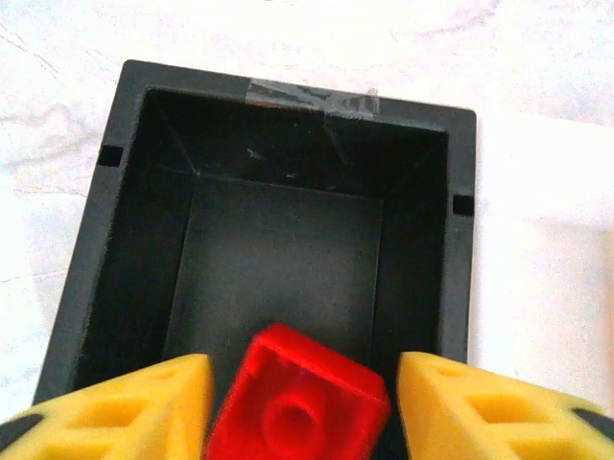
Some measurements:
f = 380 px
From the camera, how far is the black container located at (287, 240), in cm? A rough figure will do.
19 cm
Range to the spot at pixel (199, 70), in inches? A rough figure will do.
5 in
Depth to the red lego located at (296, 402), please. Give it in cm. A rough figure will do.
12 cm
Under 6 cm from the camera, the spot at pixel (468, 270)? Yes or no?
no
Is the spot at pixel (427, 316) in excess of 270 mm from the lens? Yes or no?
no
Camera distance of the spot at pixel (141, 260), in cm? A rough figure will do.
14 cm
